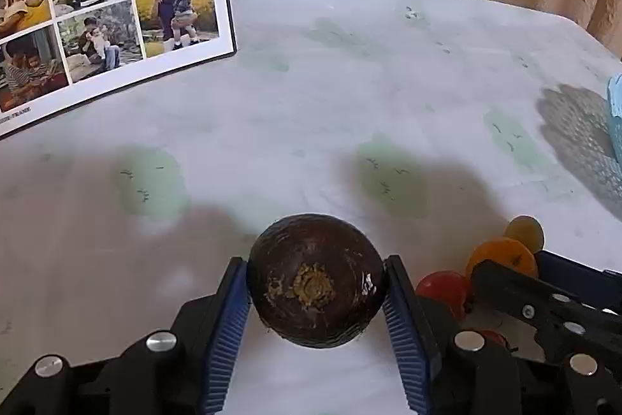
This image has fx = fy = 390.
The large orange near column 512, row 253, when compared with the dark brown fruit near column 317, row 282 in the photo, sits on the right.
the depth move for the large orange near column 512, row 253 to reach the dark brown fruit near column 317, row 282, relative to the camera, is closer
